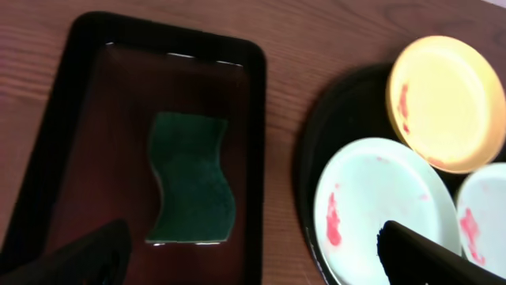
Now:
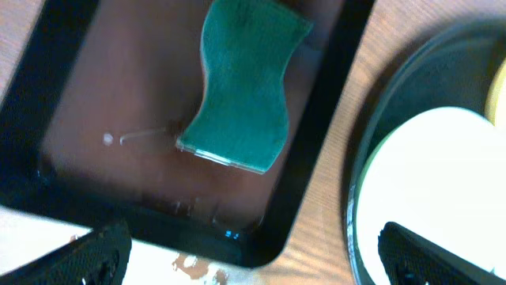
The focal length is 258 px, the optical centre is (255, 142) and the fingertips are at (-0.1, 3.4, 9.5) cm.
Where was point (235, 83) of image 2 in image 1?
[182, 181]
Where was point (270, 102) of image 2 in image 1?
[214, 185]
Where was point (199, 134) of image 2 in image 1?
[163, 230]
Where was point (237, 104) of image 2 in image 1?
[187, 196]
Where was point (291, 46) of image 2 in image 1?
[216, 139]
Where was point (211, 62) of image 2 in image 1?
[160, 172]
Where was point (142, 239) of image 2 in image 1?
out of view
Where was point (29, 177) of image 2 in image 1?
out of view
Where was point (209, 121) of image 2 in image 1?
[169, 217]
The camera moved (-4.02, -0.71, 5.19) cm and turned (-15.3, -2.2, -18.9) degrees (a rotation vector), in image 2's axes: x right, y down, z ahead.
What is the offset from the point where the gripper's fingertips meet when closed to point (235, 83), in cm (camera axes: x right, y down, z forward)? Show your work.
In image 1: (182, 181)
Lens distortion: small
Without the rotation = (182, 181) rotated by (15.3, 2.2, 18.9) degrees = (195, 89)
Shift in x = 195 - 235 = -40 px
Pixels from centre = 195 - 255 = -60 px
Depth = (focal length · move right - pixels from centre · move ahead) / shift = (258 · (-4.02) - (-60) · 5.19) / (-40) = (-1037.16 - (-311.4)) / (-40) = -725.76 / (-40) = 18.1 cm
Right of the camera = (x - centre x) · depth / focal length = (235 - 255) · 18.1 / 258 = -1.4 cm
Down from the camera = (y - centre y) · depth / focal length = (83 - 142) · 18.1 / 258 = -4.1 cm
From the fingertips = (right, down, depth) - fingertips = (-1.4, -4.1, 18.1) - (-0.1, 3.4, 9.5) = (-1.3, -7.5, 8.6) cm
Between the fingers? no
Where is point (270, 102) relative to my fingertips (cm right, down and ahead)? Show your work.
In image 1: (214, 185)
Lens distortion: small
Without the rotation = (214, 185) rotated by (15.3, 2.2, 18.9) degrees = (224, 103)
Shift in x = 224 - 270 = -46 px
Pixels from centre = 224 - 255 = -31 px
Depth = (focal length · move right - pixels from centre · move ahead) / shift = (258 · (-4.02) - (-31) · 5.19) / (-46) = (-1037.16 - (-160.89)) / (-46) = -876.27 / (-46) = 19.0 cm
Right of the camera = (x - centre x) · depth / focal length = (270 - 255) · 19.0 / 258 = 1.1 cm
Down from the camera = (y - centre y) · depth / focal length = (102 - 142) · 19.0 / 258 = -2.9 cm
From the fingertips = (right, down, depth) - fingertips = (1.1, -2.9, 19.0) - (-0.1, 3.4, 9.5) = (1.2, -6.3, 9.5) cm
Between the fingers? no
